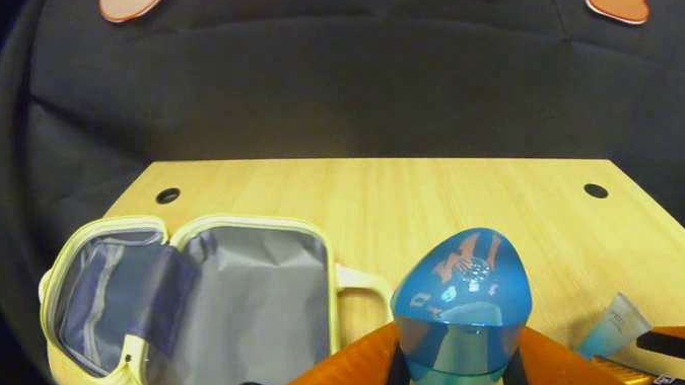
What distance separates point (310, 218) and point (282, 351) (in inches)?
10.20

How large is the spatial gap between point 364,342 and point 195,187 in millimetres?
619

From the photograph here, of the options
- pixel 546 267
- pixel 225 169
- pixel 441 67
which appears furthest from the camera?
pixel 225 169

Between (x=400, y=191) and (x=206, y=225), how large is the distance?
338 millimetres

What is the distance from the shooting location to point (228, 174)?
679 millimetres

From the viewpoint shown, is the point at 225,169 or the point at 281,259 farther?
the point at 225,169

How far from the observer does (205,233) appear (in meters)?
0.44

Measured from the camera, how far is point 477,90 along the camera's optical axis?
0.53 metres

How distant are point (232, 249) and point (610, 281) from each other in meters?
0.54

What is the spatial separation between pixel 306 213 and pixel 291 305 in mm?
207

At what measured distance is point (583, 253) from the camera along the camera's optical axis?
381 millimetres

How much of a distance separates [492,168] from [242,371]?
0.61 m

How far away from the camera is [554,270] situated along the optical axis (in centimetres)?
36.7

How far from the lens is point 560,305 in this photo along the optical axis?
0.32 metres

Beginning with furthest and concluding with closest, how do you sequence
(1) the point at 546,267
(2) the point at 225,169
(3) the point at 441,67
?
(2) the point at 225,169 > (3) the point at 441,67 > (1) the point at 546,267

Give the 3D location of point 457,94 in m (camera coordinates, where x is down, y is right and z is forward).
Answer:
(-0.206, 0.201, 0.543)

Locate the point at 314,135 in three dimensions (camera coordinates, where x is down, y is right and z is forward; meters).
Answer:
(-0.127, -0.061, 0.642)

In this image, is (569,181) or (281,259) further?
(569,181)

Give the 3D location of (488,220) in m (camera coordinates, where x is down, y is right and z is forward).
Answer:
(0.053, 0.232, 0.481)

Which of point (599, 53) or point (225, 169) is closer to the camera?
point (599, 53)

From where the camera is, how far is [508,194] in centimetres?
53.7

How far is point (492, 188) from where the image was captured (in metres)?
0.56

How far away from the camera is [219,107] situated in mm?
605
